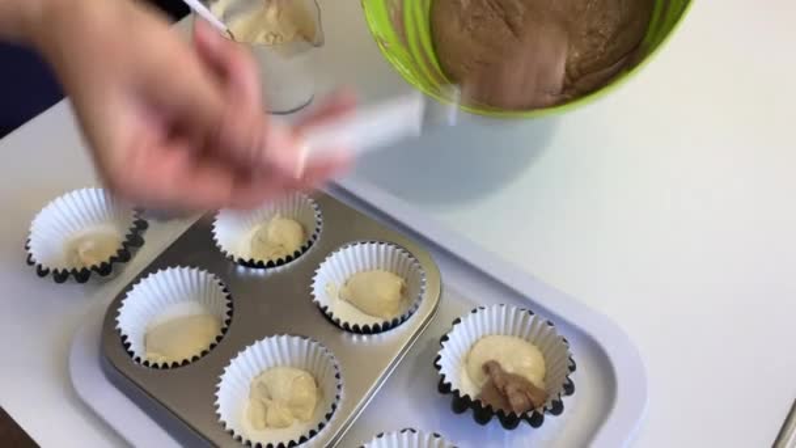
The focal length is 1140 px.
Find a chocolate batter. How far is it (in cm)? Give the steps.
Position in the image: (509, 391)
Edges: (487, 380), (543, 404)
Apparent size = √((543 − 487)² + (404 − 380)²) = 61 px
Physical size ≈ 3.1 cm
Distance = focal length × physical size ÷ apparent size = 1140 × 3.1 ÷ 61 = 57.9 cm
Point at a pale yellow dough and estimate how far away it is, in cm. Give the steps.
Position in the image: (507, 359)
Edges: (468, 355), (543, 363)
Apparent size = √((543 − 468)² + (363 − 355)²) = 75 px
Physical size ≈ 4.0 cm
Distance = focal length × physical size ÷ apparent size = 1140 × 4.0 ÷ 75 = 60.8 cm
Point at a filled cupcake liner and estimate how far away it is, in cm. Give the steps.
Position in the image: (504, 328)
Edges: (440, 350), (574, 371)
Apparent size = √((574 − 440)² + (371 − 350)²) = 136 px
Physical size ≈ 7.1 cm
Distance = focal length × physical size ÷ apparent size = 1140 × 7.1 ÷ 136 = 59.5 cm
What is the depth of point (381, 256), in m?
0.648
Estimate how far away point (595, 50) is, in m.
0.647
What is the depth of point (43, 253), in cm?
65.9
